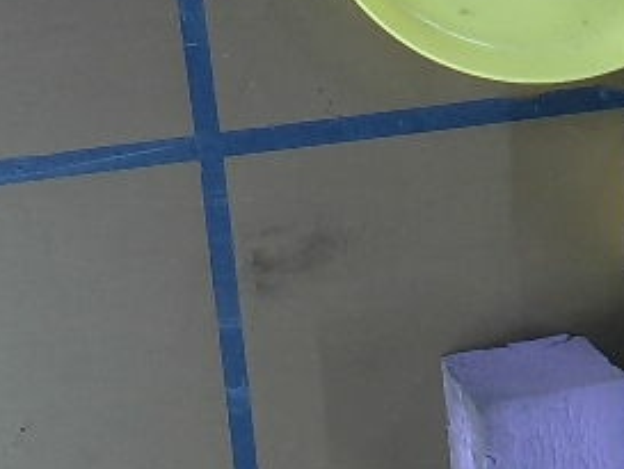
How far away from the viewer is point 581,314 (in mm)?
445

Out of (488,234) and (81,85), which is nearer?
(81,85)

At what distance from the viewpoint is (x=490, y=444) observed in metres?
0.389

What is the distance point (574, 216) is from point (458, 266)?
0.050 m

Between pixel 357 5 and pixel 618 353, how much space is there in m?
0.179

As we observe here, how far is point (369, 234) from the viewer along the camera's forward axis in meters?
0.430

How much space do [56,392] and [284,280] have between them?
0.107m

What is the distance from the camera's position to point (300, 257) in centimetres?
43.0

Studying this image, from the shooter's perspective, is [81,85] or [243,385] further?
[243,385]

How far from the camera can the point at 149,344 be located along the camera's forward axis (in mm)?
432

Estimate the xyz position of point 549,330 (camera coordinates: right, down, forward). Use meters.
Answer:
(0.097, 0.040, 0.445)

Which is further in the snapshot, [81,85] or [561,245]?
[561,245]

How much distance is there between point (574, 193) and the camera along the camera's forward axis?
43.4 centimetres

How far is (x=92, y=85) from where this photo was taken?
1.341ft

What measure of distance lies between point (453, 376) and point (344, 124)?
10.8cm

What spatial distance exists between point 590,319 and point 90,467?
0.218 metres

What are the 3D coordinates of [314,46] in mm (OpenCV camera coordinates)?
(0, -72, 413)

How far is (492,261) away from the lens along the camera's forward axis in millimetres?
437

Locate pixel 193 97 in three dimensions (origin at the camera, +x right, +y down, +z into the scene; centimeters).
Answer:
(-4.6, -5.3, 41.3)

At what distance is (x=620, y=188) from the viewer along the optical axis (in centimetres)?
43.5

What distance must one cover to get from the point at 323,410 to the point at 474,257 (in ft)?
0.292
